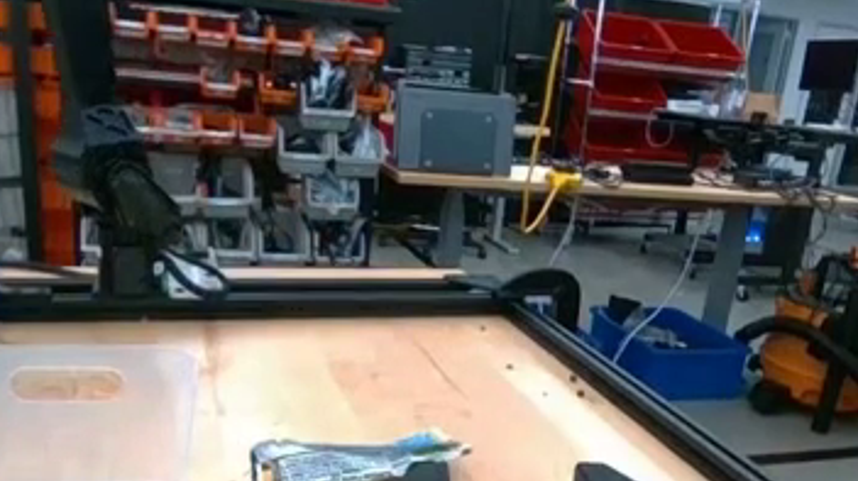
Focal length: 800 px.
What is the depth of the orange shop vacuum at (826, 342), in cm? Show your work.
Real span ≈ 54.3 cm
Edge pixels: (818, 261), (835, 416)
Span in the image = √((835 − 818)² + (416 − 261)²) = 156 px
Distance from the camera = focal length × real span ÷ span in the image = 800 × 54.3 ÷ 156 = 278.5 cm
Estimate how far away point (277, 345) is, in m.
0.68
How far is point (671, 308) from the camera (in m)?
3.14
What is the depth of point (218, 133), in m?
2.23
